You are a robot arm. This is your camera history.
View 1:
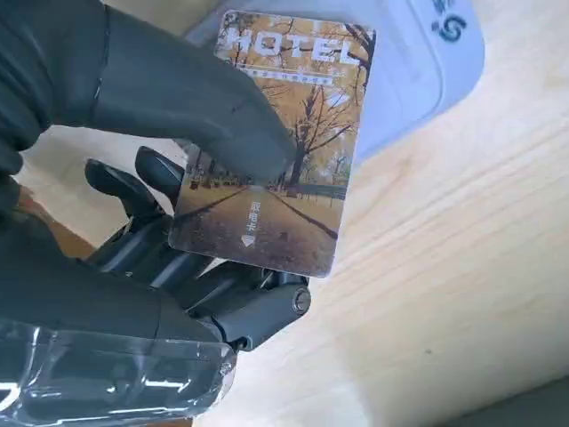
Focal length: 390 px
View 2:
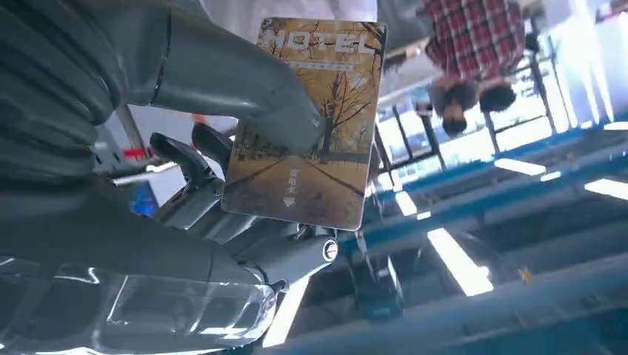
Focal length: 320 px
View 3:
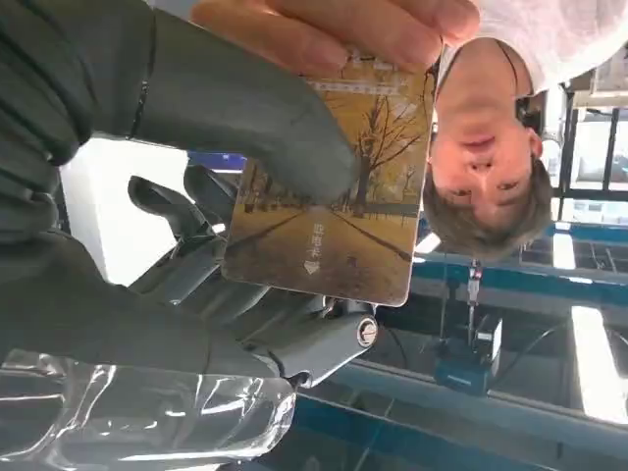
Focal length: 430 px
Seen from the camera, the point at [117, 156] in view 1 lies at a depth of 19.5 cm.
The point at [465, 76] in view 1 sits 17.2 cm from the camera.
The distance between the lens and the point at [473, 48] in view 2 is 175.0 cm.
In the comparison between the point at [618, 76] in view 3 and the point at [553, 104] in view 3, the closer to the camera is the point at [553, 104] in view 3.
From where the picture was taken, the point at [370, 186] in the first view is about 21.5 cm away.
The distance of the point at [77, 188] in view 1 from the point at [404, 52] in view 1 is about 17.6 cm.
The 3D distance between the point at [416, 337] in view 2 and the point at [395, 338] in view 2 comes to 15.1 cm.
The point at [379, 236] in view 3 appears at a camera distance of 11.6 cm.
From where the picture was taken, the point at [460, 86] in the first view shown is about 17.5 cm away.
